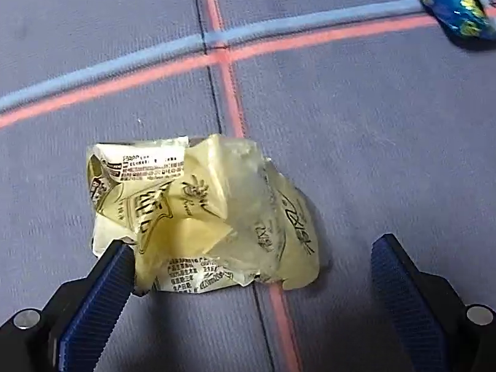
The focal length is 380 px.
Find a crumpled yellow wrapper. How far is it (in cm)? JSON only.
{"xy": [201, 224], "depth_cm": 10.7}
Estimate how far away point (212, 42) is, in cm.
16.6
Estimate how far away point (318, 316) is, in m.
0.13
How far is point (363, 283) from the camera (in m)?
0.13
